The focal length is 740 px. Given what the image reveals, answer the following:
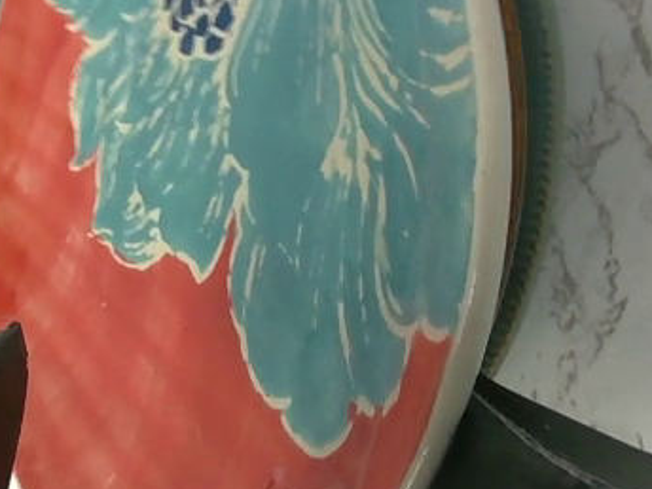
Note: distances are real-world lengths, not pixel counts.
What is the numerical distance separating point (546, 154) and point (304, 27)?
6.5 cm

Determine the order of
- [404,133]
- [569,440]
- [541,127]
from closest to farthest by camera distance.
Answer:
[569,440]
[404,133]
[541,127]

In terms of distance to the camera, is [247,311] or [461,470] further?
[247,311]

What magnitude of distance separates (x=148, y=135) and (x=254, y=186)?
2.05 inches

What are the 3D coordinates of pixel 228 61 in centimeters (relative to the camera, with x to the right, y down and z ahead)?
(-2.2, -4.1, 16.6)

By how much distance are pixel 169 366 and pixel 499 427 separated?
0.360 ft

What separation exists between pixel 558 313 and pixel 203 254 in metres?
0.082

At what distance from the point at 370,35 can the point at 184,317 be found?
0.089 meters

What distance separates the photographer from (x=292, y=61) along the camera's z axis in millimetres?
147

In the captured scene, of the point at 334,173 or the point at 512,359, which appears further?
the point at 512,359

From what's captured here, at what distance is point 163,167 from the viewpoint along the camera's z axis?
0.619 ft

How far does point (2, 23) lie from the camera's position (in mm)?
237

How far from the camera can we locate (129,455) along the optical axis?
0.195 metres

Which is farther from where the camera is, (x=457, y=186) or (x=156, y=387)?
(x=156, y=387)

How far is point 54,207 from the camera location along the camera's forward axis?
23.1 cm

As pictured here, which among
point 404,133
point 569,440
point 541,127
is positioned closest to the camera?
point 569,440

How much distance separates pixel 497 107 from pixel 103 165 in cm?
14.4

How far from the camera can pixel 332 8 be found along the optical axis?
135mm

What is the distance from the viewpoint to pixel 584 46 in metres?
0.170

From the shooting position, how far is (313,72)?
0.463 ft

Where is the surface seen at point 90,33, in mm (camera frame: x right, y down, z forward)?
(-71, -64, 215)

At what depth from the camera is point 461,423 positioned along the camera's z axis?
10.9 cm

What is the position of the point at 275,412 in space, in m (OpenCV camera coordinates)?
(-0.011, 0.034, 0.152)
